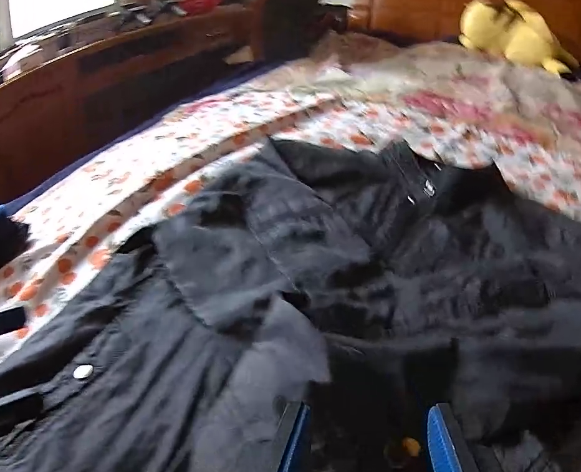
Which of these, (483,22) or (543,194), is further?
(483,22)

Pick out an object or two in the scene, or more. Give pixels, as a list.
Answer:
- long wooden counter [29, 97]

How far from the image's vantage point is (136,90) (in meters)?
1.311

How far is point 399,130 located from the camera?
71.0cm

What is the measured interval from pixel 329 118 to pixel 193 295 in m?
0.542

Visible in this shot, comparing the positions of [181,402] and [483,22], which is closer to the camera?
[181,402]

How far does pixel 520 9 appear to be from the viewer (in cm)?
109.0

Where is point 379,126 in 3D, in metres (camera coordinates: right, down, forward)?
(0.164, -0.218, 0.729)

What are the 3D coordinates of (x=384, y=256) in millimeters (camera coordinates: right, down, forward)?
(97, 20, 394)

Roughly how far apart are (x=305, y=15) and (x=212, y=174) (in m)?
1.083

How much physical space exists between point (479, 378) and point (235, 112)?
774 millimetres

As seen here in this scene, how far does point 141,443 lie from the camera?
23.2 cm

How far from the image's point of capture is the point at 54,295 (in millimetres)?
392

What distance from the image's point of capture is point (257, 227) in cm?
43.8

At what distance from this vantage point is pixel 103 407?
25.8 centimetres

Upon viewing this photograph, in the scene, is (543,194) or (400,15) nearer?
(543,194)

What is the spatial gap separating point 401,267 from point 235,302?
0.168 m

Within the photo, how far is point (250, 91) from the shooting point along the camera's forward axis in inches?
39.50
